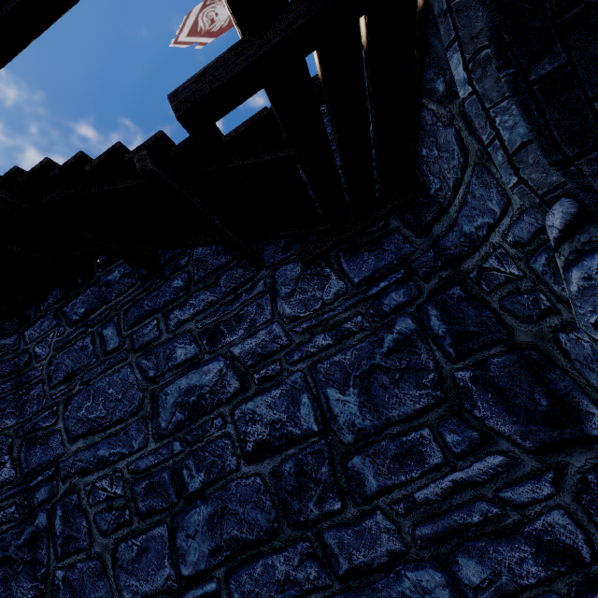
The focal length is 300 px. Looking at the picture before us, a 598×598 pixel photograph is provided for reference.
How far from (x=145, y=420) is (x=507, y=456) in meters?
3.55

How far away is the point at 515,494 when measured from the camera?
7.39 ft

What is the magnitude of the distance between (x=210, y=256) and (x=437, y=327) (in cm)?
268

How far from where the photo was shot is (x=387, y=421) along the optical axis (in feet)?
8.67

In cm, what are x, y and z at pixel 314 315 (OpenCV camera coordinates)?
(16, 17, 310)

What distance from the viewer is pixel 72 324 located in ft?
13.6

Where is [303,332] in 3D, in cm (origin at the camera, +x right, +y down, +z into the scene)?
(4, 34, 309)

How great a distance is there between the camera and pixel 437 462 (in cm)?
245

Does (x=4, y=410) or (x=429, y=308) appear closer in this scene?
(x=429, y=308)

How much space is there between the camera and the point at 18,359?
14.2 ft

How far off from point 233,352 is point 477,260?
2505mm

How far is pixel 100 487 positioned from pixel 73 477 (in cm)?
44

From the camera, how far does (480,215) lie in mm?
2062

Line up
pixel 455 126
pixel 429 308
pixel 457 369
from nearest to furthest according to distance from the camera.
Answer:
pixel 455 126 < pixel 457 369 < pixel 429 308

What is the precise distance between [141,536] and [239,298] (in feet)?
8.69

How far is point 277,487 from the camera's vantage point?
9.15 feet

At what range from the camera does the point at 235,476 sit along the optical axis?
293 cm

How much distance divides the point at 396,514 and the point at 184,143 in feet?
10.6

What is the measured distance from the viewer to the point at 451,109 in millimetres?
1742

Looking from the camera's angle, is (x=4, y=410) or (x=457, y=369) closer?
(x=457, y=369)

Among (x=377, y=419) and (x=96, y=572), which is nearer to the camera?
(x=377, y=419)

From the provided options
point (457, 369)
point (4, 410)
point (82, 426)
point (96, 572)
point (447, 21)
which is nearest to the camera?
point (447, 21)

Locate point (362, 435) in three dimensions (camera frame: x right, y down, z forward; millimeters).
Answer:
(564, 1225, 2676)
